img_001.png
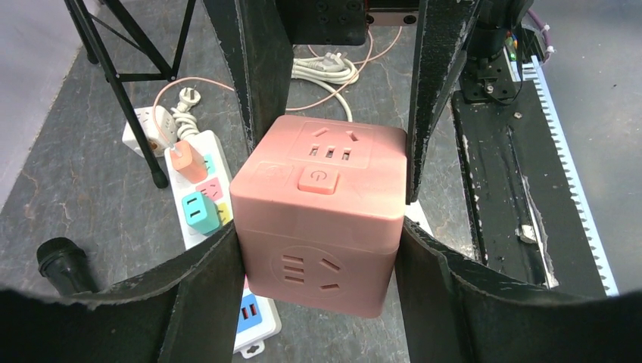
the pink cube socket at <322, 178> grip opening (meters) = 0.056
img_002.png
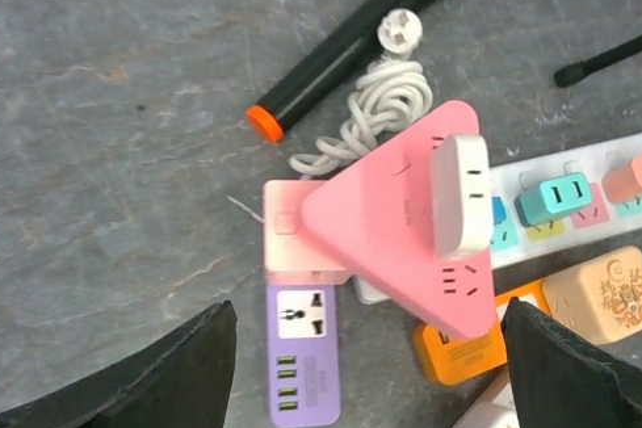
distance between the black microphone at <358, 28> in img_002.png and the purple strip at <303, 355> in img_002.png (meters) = 0.258
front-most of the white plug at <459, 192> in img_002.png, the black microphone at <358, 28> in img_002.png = white plug
